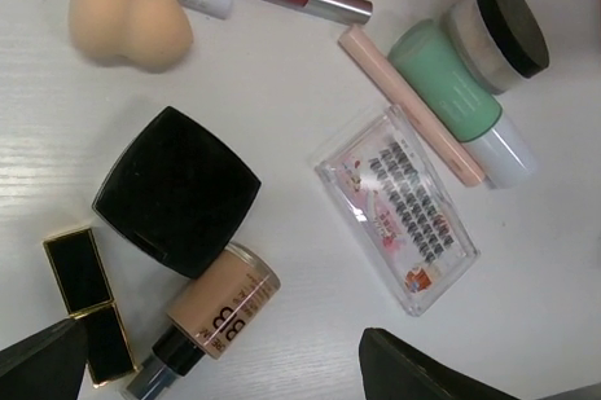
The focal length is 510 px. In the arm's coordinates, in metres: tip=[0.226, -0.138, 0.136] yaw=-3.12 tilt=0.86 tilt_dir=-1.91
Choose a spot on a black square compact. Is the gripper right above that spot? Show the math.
Black square compact: pixel (179, 193)
Going straight down, the gripper lands at: (139, 287)
Offset right in the picture ≈ 0.016 m
Offset up in the picture ≈ 0.048 m
Picture right, in the arm's axes = (cos(yaw), sin(yaw)) = (cos(-3.12), sin(-3.12)) = (-1.000, -0.022)
Picture up, in the arm's axes = (-sin(yaw), cos(yaw)) = (0.022, -1.000)
Move = offset right × picture right + offset up × picture up = 0.016 × (-1.000, -0.022) + 0.048 × (0.022, -1.000) = (-0.015, -0.048) m
Target = tip + move = (0.226, -0.138) + (-0.015, -0.048) = (0.211, -0.186) m
Distance to move = √((-0.015)² + (-0.048)²) = 0.050 m
Lined up (within 0.02 m)? 0.050 ≥ 0.02, so no
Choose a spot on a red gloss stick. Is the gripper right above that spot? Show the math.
Red gloss stick: pixel (323, 0)
Going straight down, the gripper lands at: (139, 287)
Offset right in the picture ≈ 0.099 m
Offset up in the picture ≈ 0.154 m
Picture right, in the arm's axes = (cos(yaw), sin(yaw)) = (cos(-3.12), sin(-3.12)) = (-1.000, -0.022)
Picture up, in the arm's axes = (-sin(yaw), cos(yaw)) = (0.022, -1.000)
Move = offset right × picture right + offset up × picture up = 0.099 × (-1.000, -0.022) + 0.154 × (0.022, -1.000) = (-0.096, -0.156) m
Target = tip + move = (0.226, -0.138) + (-0.096, -0.156) = (0.130, -0.294) m
Distance to move = √((-0.096)² + (-0.156)²) = 0.183 m
Lined up (within 0.02 m)? 0.183 ≥ 0.02, so no
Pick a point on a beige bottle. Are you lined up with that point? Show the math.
Beige bottle: pixel (219, 304)
Going straight down, the gripper lands at: (139, 287)
Offset right in the picture ≈ 0.033 m
Offset up in the picture ≈ -0.006 m
Picture right, in the arm's axes = (cos(yaw), sin(yaw)) = (cos(-3.12), sin(-3.12)) = (-1.000, -0.022)
Picture up, in the arm's axes = (-sin(yaw), cos(yaw)) = (0.022, -1.000)
Move = offset right × picture right + offset up × picture up = 0.033 × (-1.000, -0.022) + (-0.006) × (0.022, -1.000) = (-0.033, 0.005) m
Target = tip + move = (0.226, -0.138) + (-0.033, 0.005) = (0.193, -0.133) m
Distance to move = √((-0.033)² + 0.005²) = 0.033 m
Lined up (within 0.02 m)? 0.033 ≥ 0.02, so no
